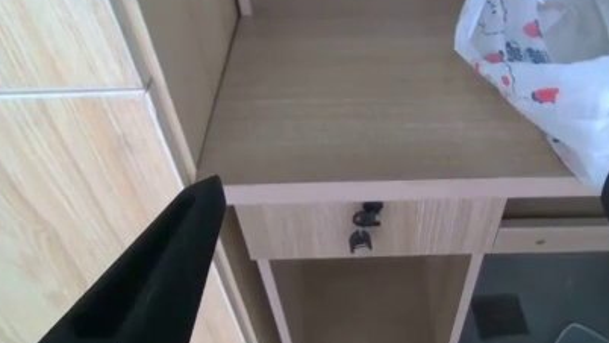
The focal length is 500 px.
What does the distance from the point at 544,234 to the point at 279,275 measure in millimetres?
350

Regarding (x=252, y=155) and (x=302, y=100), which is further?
(x=302, y=100)

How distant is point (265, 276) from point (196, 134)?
22.5 cm

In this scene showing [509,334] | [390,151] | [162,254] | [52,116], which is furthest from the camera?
[509,334]

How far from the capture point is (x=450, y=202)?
0.517 m

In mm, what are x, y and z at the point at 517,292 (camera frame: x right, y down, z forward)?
(498, 282, 1097)

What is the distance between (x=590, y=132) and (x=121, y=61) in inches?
15.75

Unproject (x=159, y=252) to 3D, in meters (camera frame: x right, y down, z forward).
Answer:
(-0.029, 0.017, 0.106)

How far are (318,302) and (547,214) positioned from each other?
572 millimetres

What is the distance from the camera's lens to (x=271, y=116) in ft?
1.846

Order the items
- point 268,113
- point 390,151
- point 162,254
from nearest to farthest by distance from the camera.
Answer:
1. point 162,254
2. point 390,151
3. point 268,113

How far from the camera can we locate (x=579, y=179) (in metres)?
0.464

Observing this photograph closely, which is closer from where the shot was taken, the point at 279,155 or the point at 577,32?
the point at 279,155

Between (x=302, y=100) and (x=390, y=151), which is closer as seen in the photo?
(x=390, y=151)

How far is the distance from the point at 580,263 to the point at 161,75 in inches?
43.94

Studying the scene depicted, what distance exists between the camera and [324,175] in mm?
493

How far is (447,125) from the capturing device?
0.532 m

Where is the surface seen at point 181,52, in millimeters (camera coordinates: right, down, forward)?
(-111, -107, 483)

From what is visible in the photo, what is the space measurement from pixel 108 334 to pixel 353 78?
1.759ft

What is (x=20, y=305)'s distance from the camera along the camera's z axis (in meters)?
0.650

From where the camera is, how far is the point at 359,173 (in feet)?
1.611

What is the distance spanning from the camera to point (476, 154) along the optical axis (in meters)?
0.500

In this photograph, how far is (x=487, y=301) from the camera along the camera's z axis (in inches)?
42.63
